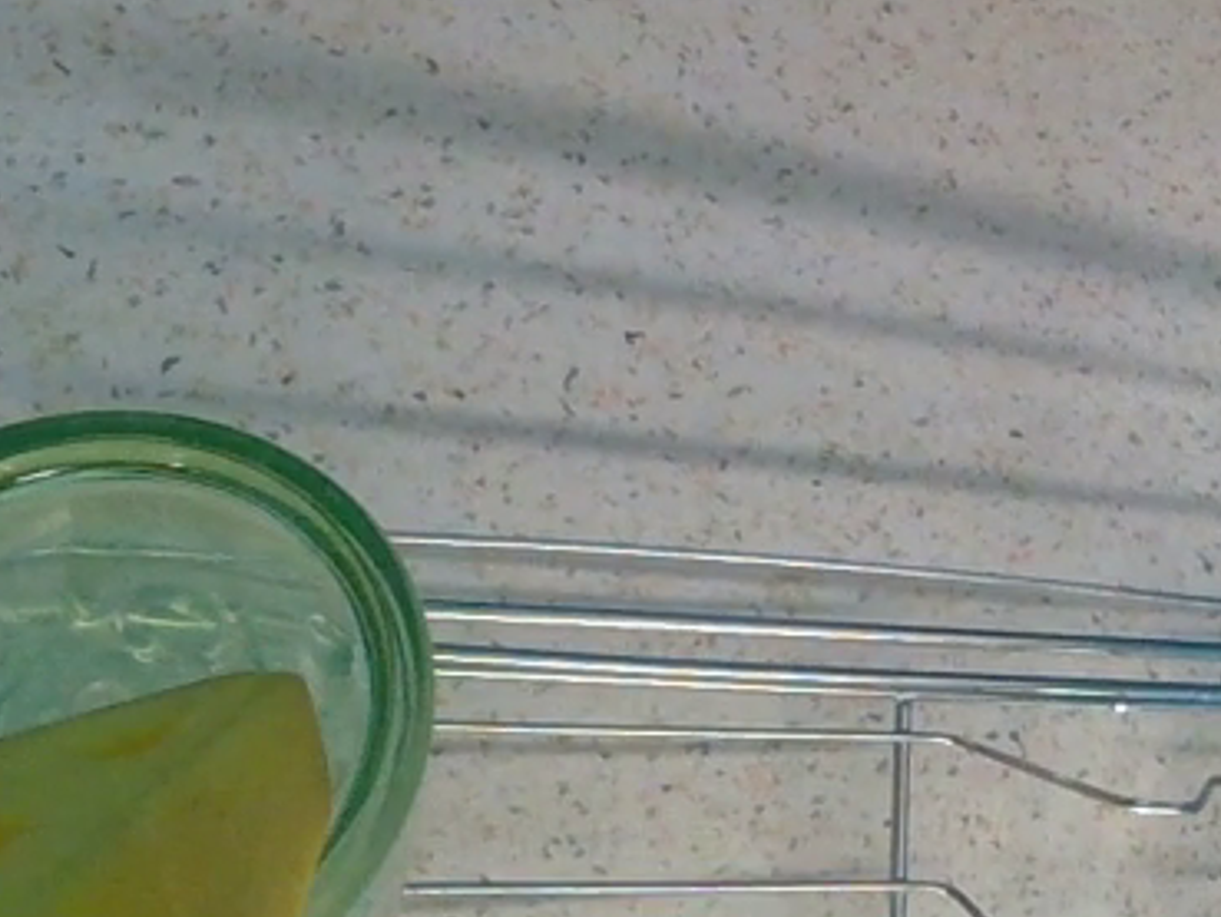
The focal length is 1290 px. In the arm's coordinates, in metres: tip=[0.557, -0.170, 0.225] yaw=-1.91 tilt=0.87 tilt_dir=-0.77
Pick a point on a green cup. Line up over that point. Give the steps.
Green cup: pixel (71, 561)
Going straight down, the gripper lands at: (391, 696)
Gap right in the picture ≈ -0.053 m
Gap up in the picture ≈ 0.016 m
Picture right, in the arm's axes = (cos(yaw), sin(yaw)) = (cos(-1.91), sin(-1.91)) = (-0.333, -0.943)
Picture up, in the arm's axes = (-sin(yaw), cos(yaw)) = (0.943, -0.333)
Move = gap right * picture right + gap up * picture up = -0.053 * (-0.333, -0.943) + 0.016 * (0.943, -0.333) = (0.033, 0.045) m
Target = tip + move = (0.557, -0.170) + (0.033, 0.045) = (0.590, -0.125) m
Length of the move = sqrt(0.033^2 + 0.045^2) = 0.056 m
Lined up before moving (within 0.02 m)? 0.056 >= 0.02, so no
